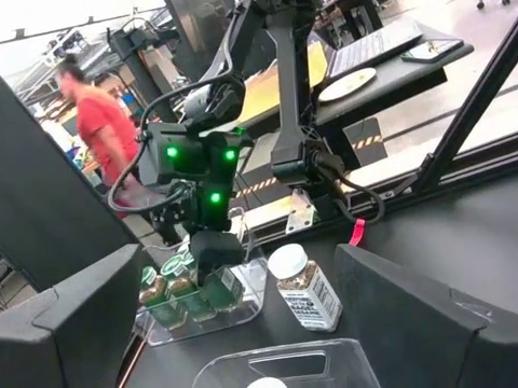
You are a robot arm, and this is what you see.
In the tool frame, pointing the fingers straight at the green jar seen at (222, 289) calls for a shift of 10 mm right and 245 mm down.
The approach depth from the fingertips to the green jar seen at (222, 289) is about 337 mm.
